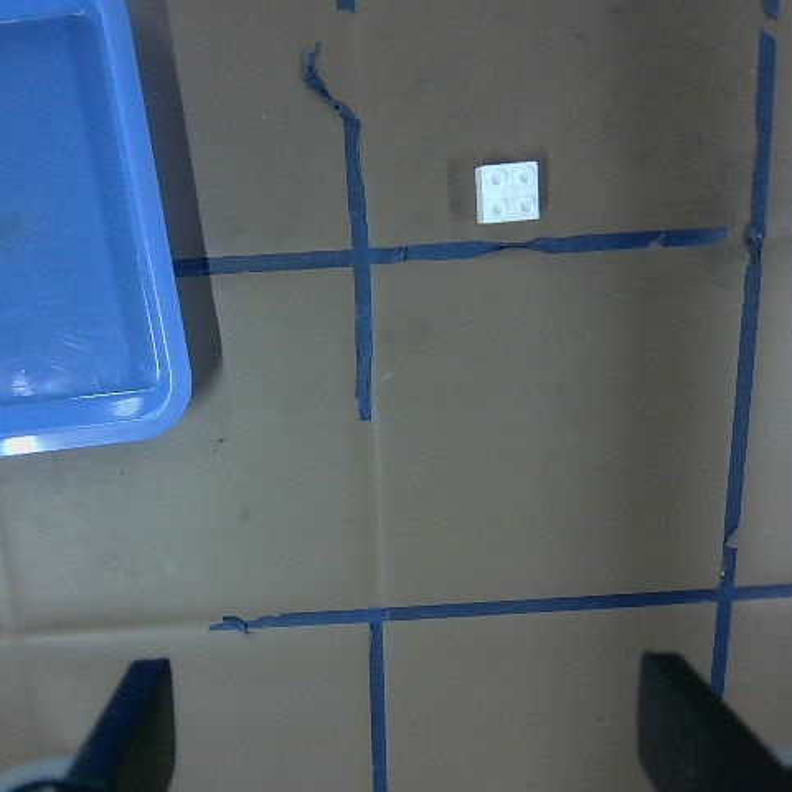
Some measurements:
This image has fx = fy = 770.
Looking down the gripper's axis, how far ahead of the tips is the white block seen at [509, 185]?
0.290 m
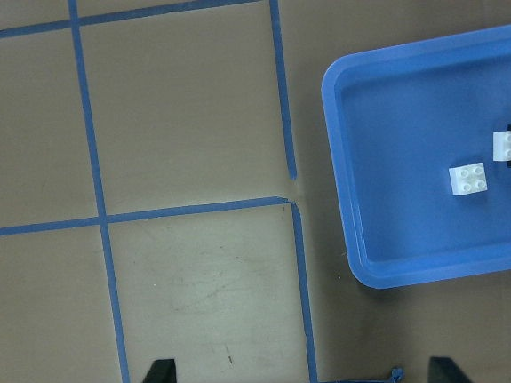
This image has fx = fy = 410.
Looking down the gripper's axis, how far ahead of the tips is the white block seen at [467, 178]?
0.318 m
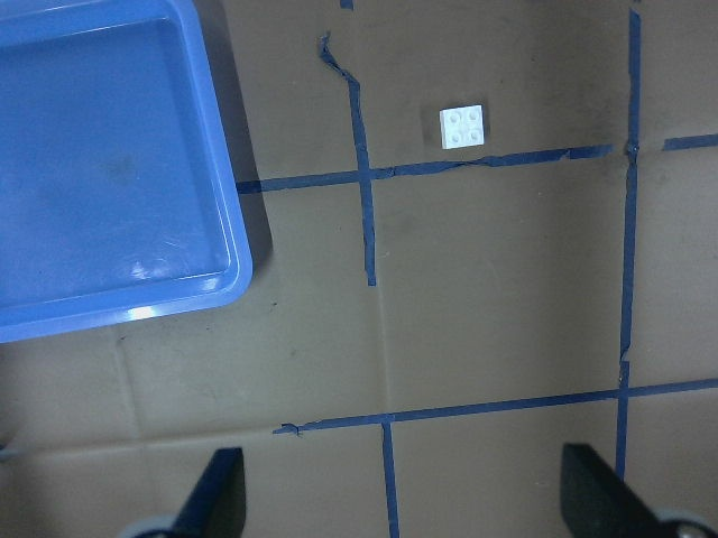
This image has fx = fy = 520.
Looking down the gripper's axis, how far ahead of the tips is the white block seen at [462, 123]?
0.290 m
